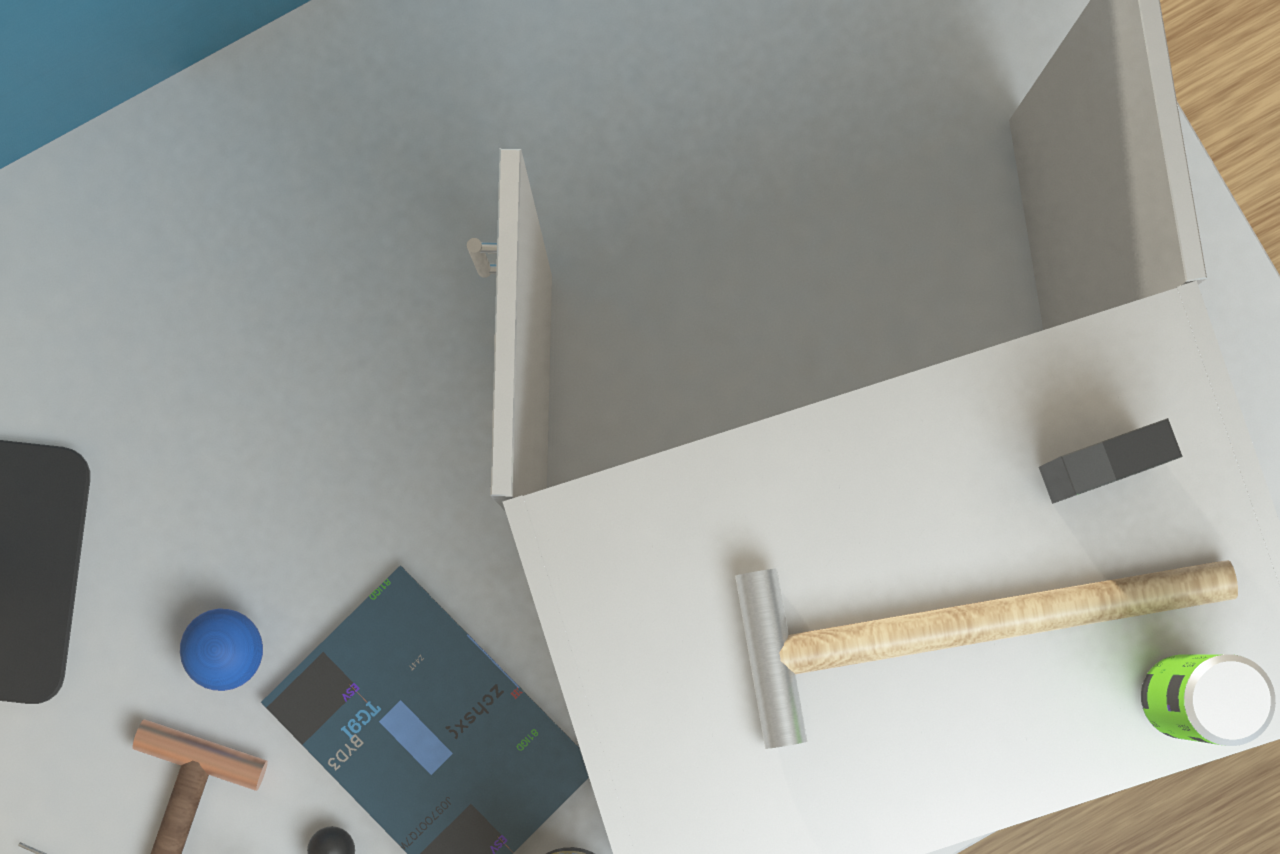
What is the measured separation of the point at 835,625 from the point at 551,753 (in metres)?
0.562

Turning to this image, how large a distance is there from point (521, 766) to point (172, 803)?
29.3cm

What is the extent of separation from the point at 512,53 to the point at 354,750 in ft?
2.020

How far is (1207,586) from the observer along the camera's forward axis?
1.528 m

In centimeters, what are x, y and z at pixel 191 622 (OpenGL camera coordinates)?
(-37.4, -16.3, -203.4)

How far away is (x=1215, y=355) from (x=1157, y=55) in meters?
0.199

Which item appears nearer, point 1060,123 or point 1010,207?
point 1060,123

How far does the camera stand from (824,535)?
1557 mm

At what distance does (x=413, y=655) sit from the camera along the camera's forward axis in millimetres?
2063

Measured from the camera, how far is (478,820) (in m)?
2.050

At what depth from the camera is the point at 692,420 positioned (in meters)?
2.095

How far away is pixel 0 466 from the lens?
208.3 cm

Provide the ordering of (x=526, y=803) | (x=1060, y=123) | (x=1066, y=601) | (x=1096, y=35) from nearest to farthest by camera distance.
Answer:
(x=1066, y=601) < (x=1096, y=35) < (x=1060, y=123) < (x=526, y=803)

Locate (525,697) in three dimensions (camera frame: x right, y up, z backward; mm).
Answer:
(-97, -228, -2060)

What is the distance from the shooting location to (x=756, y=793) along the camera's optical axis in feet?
5.057

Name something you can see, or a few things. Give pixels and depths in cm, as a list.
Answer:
- hammer (192,776): 204.2 cm

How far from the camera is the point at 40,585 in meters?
2.073
